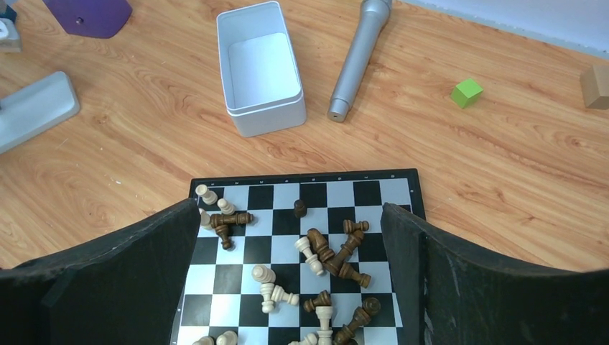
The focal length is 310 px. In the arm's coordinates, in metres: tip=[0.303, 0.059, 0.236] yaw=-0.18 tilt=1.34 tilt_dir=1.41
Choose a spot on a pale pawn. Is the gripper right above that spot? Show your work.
Pale pawn: pixel (280, 296)
Where the gripper would land: (312, 272)
Offset right in the image ≈ -0.032 m
Offset up in the image ≈ -0.024 m
Image right, in the arm's axes = (cos(yaw), sin(yaw)) = (cos(-0.18), sin(-0.18)) = (0.984, -0.179)
Image up, in the arm's axes = (-sin(yaw), cos(yaw)) = (0.179, 0.984)
Move = offset right * image right + offset up * image up = -0.032 * (0.984, -0.179) + (-0.024) * (0.179, 0.984) = (-0.036, -0.018) m
Target = tip + move = (0.303, 0.059) + (-0.036, -0.018) = (0.267, 0.041) m
Length of the move = sqrt((-0.036)^2 + (-0.018)^2) = 0.040 m
Lined up (within 0.02 m)? 0.040 >= 0.02, so no
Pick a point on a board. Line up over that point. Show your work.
Board: pixel (341, 195)
Where the gripper would land: (312, 272)
Offset right in the image ≈ 0.036 m
Offset up in the image ≈ 0.088 m
Image right, in the arm's axes = (cos(yaw), sin(yaw)) = (cos(-0.18), sin(-0.18)) = (0.984, -0.179)
Image up, in the arm's axes = (-sin(yaw), cos(yaw)) = (0.179, 0.984)
Move = offset right * image right + offset up * image up = 0.036 * (0.984, -0.179) + 0.088 * (0.179, 0.984) = (0.051, 0.080) m
Target = tip + move = (0.303, 0.059) + (0.051, 0.080) = (0.354, 0.139) m
Length of the move = sqrt(0.051^2 + 0.080^2) = 0.095 m
Lined up to begin with (within 0.02 m)? 0.095 >= 0.02, so no
